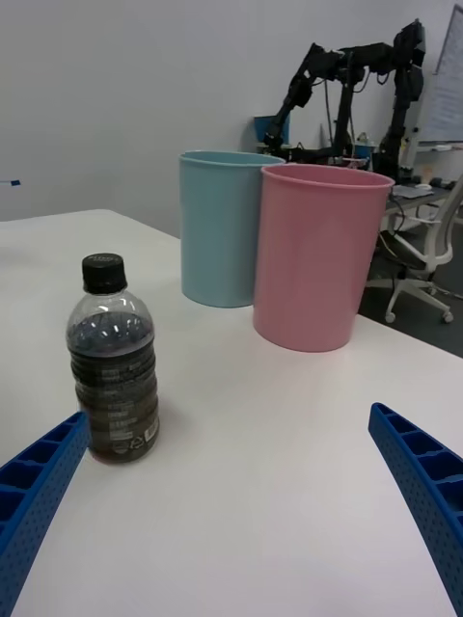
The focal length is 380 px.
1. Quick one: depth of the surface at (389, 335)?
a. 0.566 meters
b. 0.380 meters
a
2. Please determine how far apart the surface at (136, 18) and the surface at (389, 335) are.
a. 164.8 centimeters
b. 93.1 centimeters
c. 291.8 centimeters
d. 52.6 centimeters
a
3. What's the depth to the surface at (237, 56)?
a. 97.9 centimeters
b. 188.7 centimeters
b
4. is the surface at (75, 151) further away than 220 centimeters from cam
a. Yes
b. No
b
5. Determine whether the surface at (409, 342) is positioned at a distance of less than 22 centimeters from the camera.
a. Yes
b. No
b
